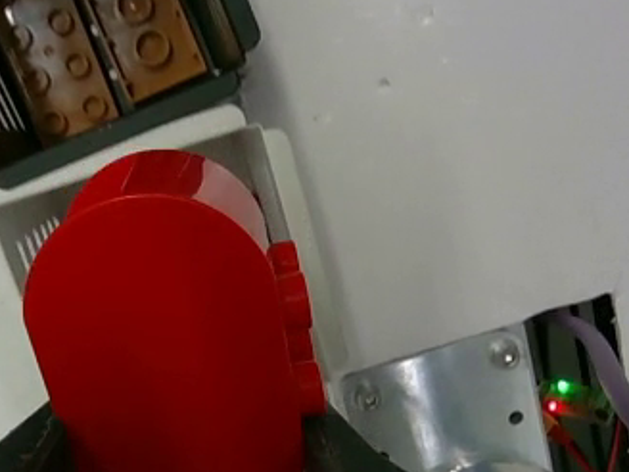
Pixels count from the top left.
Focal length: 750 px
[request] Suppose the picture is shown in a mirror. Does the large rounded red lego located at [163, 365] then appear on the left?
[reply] no
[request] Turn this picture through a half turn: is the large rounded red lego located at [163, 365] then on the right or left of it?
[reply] right
